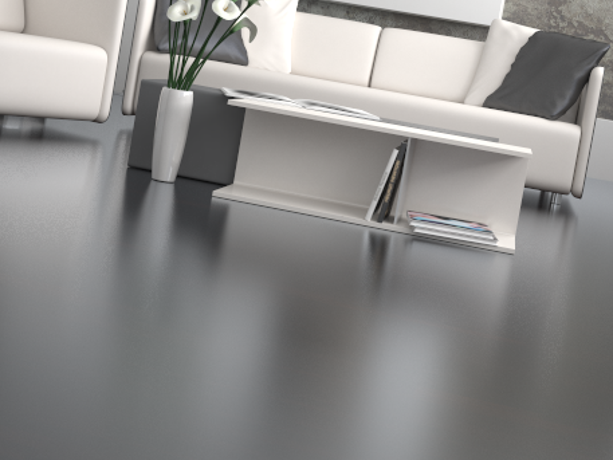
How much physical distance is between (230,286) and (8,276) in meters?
0.48

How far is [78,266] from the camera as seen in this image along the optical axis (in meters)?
2.43

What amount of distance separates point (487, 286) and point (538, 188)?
2.52m

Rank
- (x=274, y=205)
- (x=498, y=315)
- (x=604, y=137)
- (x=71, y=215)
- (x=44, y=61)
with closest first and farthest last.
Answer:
(x=498, y=315), (x=71, y=215), (x=274, y=205), (x=44, y=61), (x=604, y=137)

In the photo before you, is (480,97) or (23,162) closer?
(23,162)

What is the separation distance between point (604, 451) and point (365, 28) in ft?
14.9

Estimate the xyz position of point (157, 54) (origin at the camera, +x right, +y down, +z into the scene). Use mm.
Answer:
(-724, -853, 5676)

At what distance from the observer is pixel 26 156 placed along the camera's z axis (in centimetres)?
399

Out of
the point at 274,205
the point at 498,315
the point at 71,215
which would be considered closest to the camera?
the point at 498,315

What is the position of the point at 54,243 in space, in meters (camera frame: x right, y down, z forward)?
(-0.56, 0.03, 2.62)

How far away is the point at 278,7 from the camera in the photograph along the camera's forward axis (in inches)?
241

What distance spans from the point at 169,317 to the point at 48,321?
25cm

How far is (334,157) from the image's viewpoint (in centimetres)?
400

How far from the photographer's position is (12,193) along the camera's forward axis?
3181 millimetres

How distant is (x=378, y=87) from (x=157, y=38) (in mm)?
1179

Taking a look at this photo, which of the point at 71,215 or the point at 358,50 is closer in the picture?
the point at 71,215

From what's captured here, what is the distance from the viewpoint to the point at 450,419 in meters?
1.83

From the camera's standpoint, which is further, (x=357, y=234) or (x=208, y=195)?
(x=208, y=195)

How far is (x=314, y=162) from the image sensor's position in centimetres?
401

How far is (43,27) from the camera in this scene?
17.3 ft

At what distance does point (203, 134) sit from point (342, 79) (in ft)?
6.85

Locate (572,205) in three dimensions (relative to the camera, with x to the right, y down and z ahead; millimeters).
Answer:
(1243, -117, 5556)

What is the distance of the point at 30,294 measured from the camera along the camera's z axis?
2.14 meters
